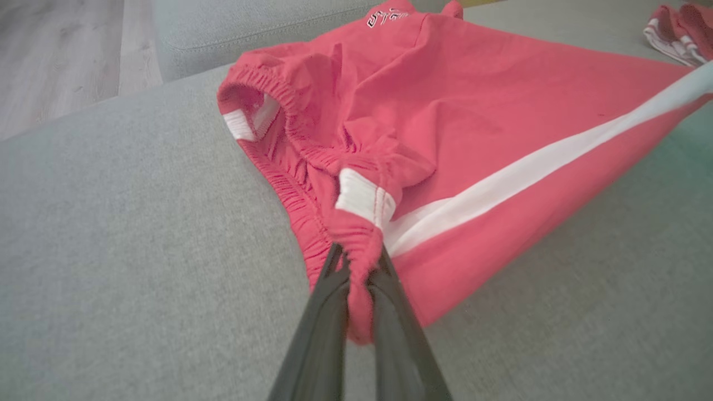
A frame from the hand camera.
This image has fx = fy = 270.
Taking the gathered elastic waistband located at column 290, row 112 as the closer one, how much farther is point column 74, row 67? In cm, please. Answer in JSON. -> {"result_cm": 86.8}
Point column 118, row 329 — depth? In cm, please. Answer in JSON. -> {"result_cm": 13.9}
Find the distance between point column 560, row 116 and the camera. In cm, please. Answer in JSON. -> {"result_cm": 18.0}
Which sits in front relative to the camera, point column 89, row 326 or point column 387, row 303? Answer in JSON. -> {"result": "point column 387, row 303"}
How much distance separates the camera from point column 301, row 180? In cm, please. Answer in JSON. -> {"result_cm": 16.2}
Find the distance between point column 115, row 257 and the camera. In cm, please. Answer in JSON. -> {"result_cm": 16.1}
